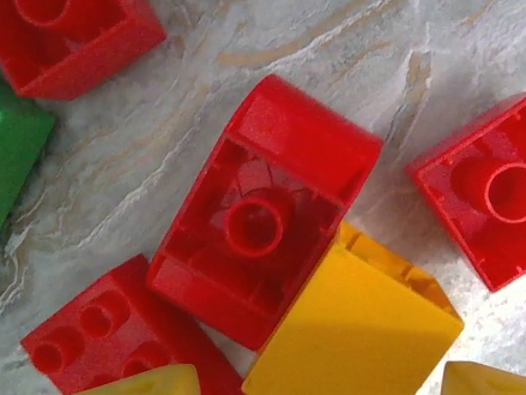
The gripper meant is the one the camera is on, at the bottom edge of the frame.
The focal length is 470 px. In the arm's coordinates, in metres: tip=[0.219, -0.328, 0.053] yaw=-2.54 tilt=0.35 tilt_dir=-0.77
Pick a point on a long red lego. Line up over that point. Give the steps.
Long red lego: at (59, 7)
Going straight down, the gripper lands at: (319, 378)
Gap right in the image ~ -0.059 m
Gap up in the image ~ 0.080 m
Image right, in the arm's axes = (cos(yaw), sin(yaw)) = (cos(-2.54), sin(-2.54)) = (-0.824, -0.566)
Image up, in the arm's axes = (-sin(yaw), cos(yaw)) = (0.566, -0.824)
Move = gap right * image right + gap up * image up = -0.059 * (-0.824, -0.566) + 0.080 * (0.566, -0.824) = (0.094, -0.033) m
Goal = tip + move = (0.219, -0.328) + (0.094, -0.033) = (0.313, -0.361) m
Length of the move = sqrt(0.094**2 + (-0.033)**2) = 0.100 m
Lined up to begin with (within 0.02 m)? 0.100 >= 0.02, so no
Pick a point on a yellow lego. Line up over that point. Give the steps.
Yellow lego: at (370, 325)
Going straight down, the gripper lands at: (319, 378)
Gap right in the image ~ 0.010 m
Gap up in the image ~ 0.011 m
Image right, in the arm's axes = (cos(yaw), sin(yaw)) = (cos(-2.54), sin(-2.54)) = (-0.824, -0.566)
Image up, in the arm's axes = (-sin(yaw), cos(yaw)) = (0.566, -0.824)
Move = gap right * image right + gap up * image up = 0.010 * (-0.824, -0.566) + 0.011 * (0.566, -0.824) = (-0.002, -0.015) m
Goal = tip + move = (0.219, -0.328) + (-0.002, -0.015) = (0.217, -0.343) m
Length of the move = sqrt((-0.002)**2 + (-0.015)**2) = 0.015 m
Lined up to begin with (within 0.02 m)? 0.015 < 0.02, so yes
